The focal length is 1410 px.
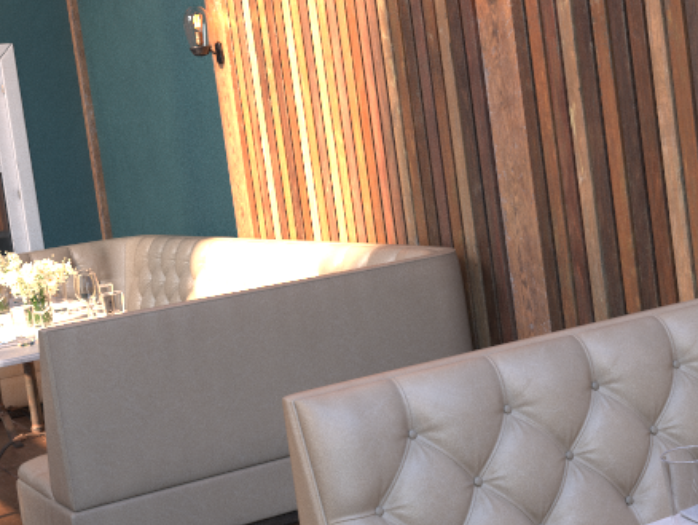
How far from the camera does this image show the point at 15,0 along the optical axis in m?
9.86

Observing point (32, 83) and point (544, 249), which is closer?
point (544, 249)

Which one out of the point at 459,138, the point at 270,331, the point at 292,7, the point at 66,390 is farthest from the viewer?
the point at 292,7

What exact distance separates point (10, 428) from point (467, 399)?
484 cm

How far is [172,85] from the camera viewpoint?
854 cm

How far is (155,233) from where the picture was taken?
928 centimetres

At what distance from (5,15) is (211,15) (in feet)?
8.85

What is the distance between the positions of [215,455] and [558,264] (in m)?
1.38

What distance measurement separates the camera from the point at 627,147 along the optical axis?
4.58m

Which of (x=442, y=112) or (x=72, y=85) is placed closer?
(x=442, y=112)

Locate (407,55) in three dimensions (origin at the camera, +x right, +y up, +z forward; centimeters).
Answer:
(24, 86, 580)

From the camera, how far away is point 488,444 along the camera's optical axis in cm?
301

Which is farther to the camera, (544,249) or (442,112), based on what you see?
(442,112)

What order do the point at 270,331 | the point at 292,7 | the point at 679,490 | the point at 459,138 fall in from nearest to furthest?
the point at 679,490 → the point at 270,331 → the point at 459,138 → the point at 292,7

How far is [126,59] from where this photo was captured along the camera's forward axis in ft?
30.3

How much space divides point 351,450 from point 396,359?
240cm

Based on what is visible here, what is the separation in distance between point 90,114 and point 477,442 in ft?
24.5

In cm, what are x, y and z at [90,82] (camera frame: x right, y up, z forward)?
(-179, 126, 1001)

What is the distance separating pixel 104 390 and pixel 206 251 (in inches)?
119

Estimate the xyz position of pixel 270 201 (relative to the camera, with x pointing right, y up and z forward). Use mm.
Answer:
(-403, 315, 7365)

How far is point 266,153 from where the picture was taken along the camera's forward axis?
286 inches

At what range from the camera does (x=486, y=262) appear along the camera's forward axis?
551cm

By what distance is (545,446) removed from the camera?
10.0 ft
